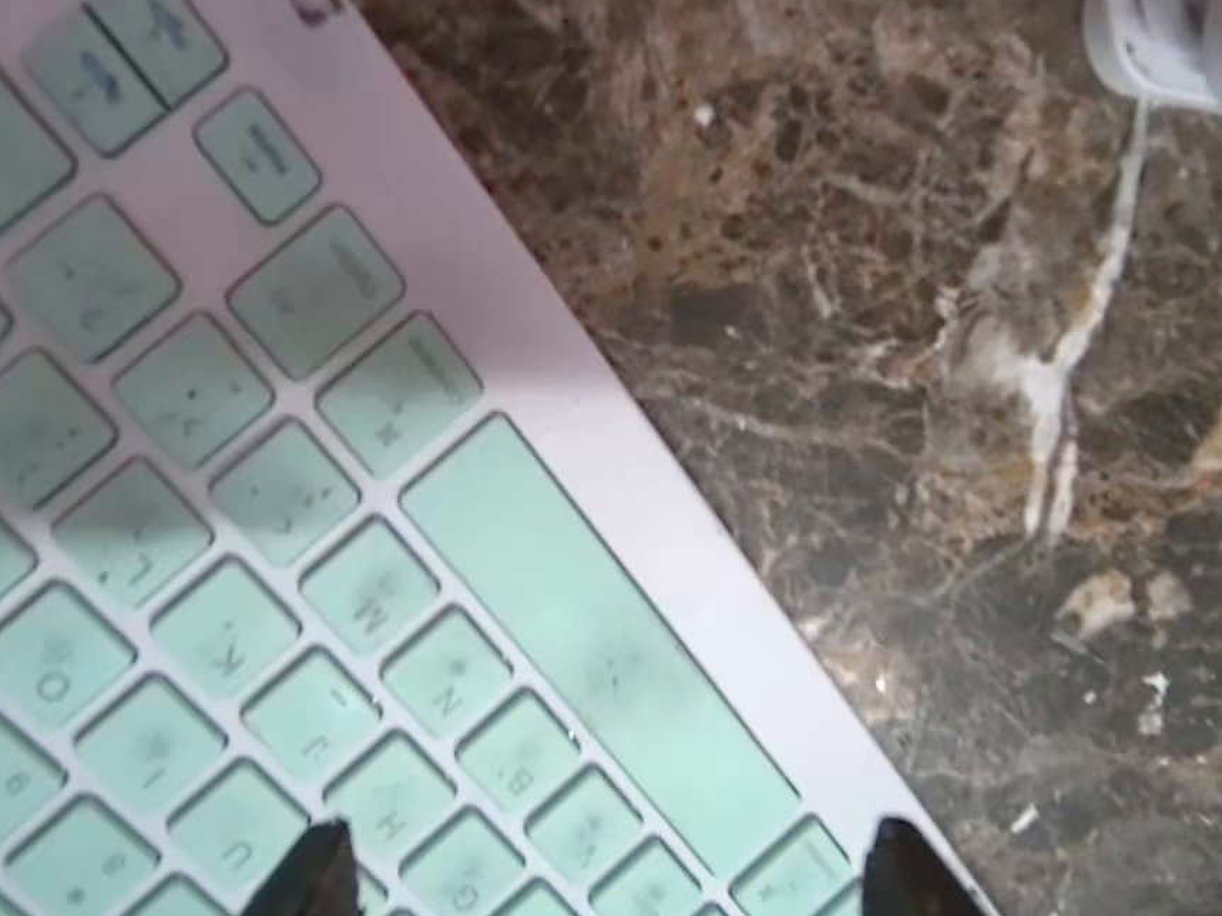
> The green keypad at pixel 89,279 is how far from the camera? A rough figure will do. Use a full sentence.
In camera coordinates, the green keypad at pixel 89,279 has a depth of 119 mm.
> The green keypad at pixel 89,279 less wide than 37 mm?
Yes.
